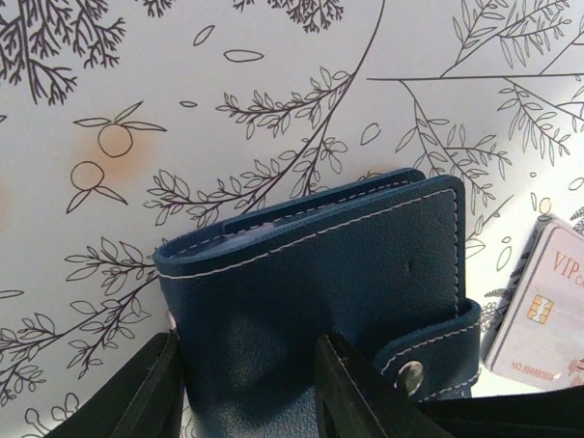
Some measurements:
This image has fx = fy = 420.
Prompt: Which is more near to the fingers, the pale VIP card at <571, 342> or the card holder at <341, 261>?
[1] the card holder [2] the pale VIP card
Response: [1] the card holder

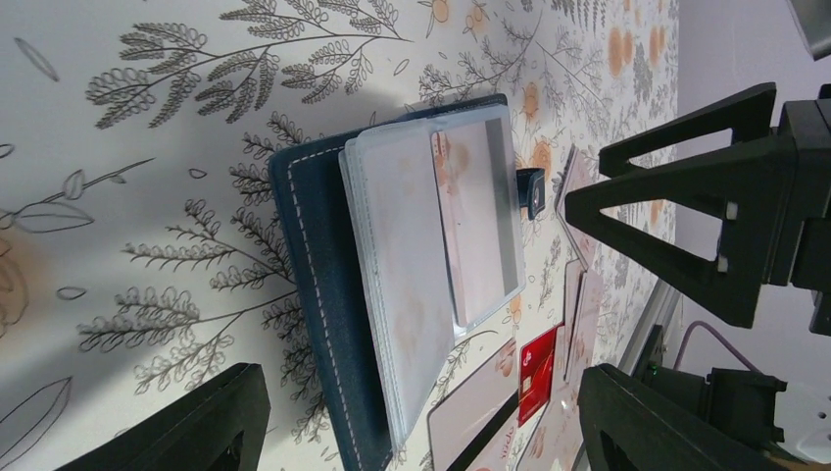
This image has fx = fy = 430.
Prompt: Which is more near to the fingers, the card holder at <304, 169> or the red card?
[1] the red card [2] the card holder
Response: [2] the card holder

